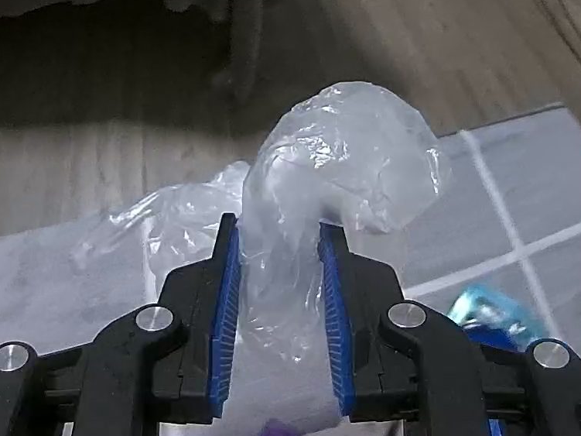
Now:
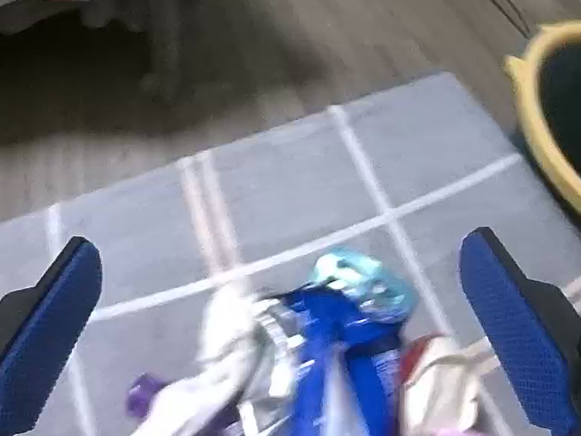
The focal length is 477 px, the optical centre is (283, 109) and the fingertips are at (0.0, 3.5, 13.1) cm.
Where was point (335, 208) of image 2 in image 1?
[470, 240]
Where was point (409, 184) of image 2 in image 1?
[538, 221]
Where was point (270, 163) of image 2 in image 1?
[407, 185]
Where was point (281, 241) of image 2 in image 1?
[419, 271]
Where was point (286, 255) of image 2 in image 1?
[425, 287]
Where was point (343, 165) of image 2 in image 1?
[478, 194]
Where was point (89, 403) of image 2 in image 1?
out of view
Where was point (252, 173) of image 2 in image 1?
[388, 195]
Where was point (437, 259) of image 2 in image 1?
[564, 300]
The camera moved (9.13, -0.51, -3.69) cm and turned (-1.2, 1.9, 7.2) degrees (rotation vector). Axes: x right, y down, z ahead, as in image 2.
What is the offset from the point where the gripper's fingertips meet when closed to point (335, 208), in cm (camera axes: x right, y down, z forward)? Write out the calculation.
In image 1: (470, 240)
Lens distortion: too large to triangulate
Estimated depth ≈ 34.7 cm
Right of the camera ≈ 3.9 cm
Down from the camera ≈ 7.3 cm
From the fingertips = (right, down, depth) − fingertips = (3.9, 7.3, 34.7) − (0.0, 3.5, 13.1) = (3.9, 3.8, 21.6) cm
If I closed now, would that point be between the fingertips? no
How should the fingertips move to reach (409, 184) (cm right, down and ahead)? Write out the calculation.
In image 1: (538, 221)
Lens distortion: too large to triangulate
Estimated depth ≈ 35.5 cm
Right of the camera ≈ 9.7 cm
Down from the camera ≈ 5.8 cm
From the fingertips = (right, down, depth) − fingertips = (9.7, 5.8, 35.5) − (0.0, 3.5, 13.1) = (9.7, 2.3, 22.4) cm
If I closed now, would that point be between the fingertips? no
